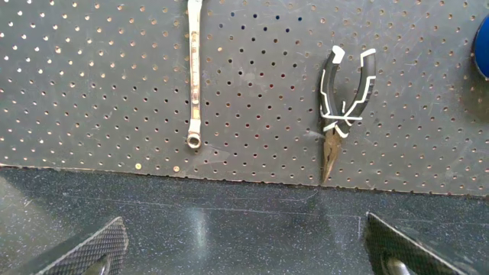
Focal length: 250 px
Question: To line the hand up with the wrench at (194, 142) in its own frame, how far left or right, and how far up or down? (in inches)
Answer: To line the gripper up with the wrench at (194, 142) in its own frame, it should move 2.9 inches to the left and 3.0 inches down.

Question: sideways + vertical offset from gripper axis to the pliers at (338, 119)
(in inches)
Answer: Shift 4.0 inches to the right and 1.3 inches down.

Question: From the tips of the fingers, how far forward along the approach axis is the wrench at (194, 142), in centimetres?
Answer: Looks like 21.3 centimetres.

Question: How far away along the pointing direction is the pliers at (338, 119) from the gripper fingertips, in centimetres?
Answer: 19.7 centimetres along the approach axis.

